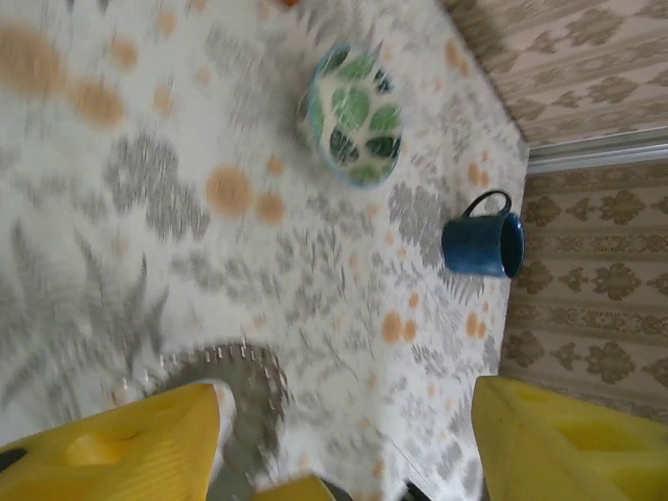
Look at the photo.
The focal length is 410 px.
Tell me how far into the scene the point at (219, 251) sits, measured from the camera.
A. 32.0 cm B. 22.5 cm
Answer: A
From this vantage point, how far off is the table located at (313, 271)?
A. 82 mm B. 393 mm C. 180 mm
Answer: B
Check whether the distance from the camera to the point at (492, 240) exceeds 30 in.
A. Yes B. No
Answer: B
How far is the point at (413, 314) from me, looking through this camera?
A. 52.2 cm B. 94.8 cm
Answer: A
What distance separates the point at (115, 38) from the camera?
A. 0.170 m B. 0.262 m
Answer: B
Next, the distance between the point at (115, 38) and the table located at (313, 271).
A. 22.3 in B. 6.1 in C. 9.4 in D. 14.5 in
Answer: C
